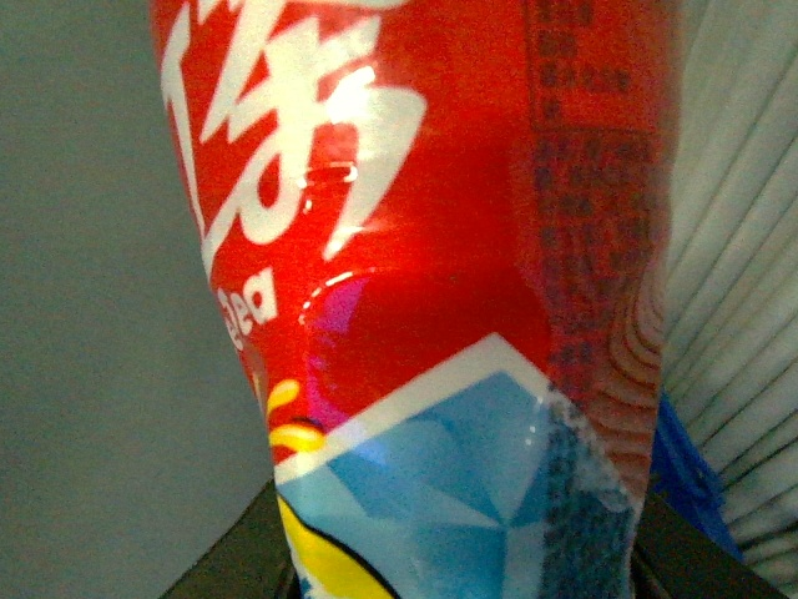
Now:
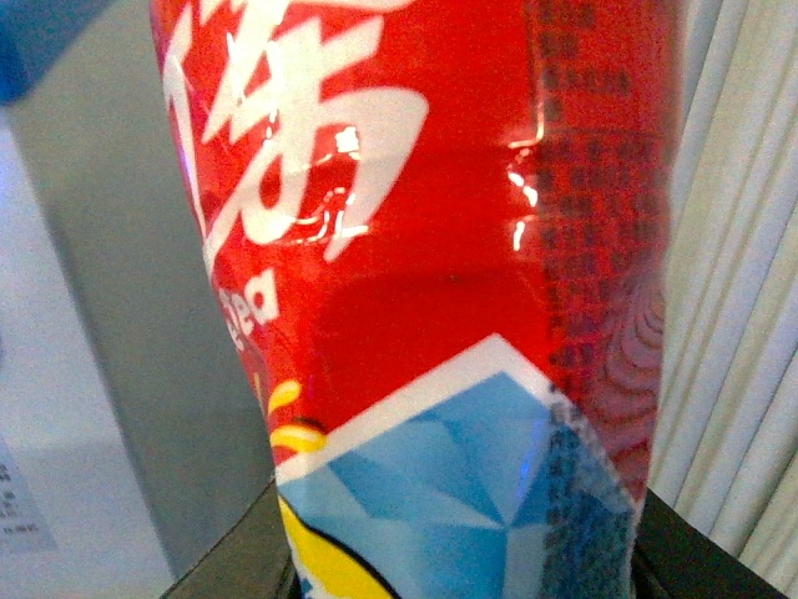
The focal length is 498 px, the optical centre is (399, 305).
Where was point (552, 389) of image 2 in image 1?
moved
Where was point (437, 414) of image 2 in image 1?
moved
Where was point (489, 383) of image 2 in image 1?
moved
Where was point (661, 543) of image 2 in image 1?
on the gripper
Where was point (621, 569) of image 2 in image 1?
on the gripper
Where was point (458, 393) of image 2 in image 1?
moved
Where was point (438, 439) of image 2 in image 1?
moved
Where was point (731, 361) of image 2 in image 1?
out of view
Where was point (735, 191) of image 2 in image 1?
out of view
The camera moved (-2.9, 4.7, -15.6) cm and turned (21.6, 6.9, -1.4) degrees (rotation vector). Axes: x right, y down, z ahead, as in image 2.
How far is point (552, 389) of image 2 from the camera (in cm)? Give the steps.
Match in image 1: it moved, so can't triangulate
Depth ≈ 5.8 cm
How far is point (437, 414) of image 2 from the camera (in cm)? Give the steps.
Match in image 1: it moved, so can't triangulate
Depth ≈ 5.7 cm
